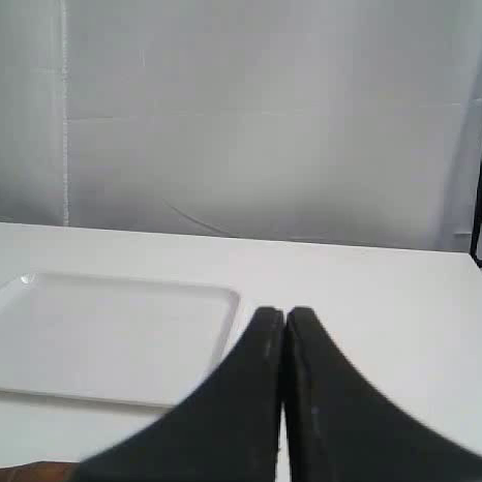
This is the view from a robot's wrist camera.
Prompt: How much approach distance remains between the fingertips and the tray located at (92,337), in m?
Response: 0.323 m

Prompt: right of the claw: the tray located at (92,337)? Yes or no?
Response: No

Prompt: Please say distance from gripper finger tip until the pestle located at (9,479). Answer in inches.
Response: 11.0 in

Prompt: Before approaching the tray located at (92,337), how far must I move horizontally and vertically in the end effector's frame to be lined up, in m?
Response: 0.174 m to the left; 0.195 m down

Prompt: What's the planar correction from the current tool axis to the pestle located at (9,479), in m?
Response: 0.162 m to the left; 0.178 m down

